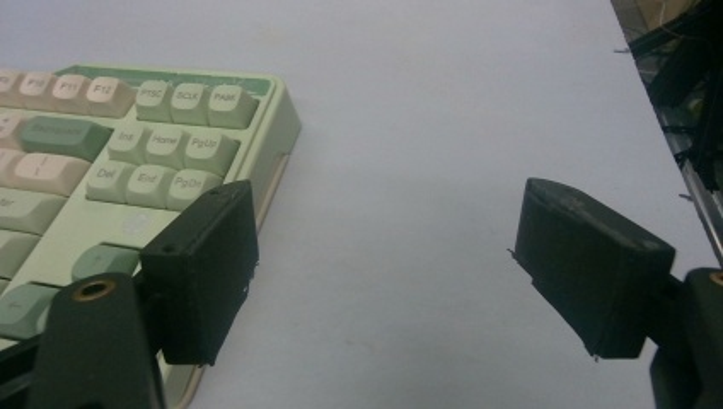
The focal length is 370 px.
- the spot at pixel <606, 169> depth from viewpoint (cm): 18.2
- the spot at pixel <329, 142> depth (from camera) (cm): 20.5
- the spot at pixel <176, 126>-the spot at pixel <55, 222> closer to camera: spot at pixel <55, 222>
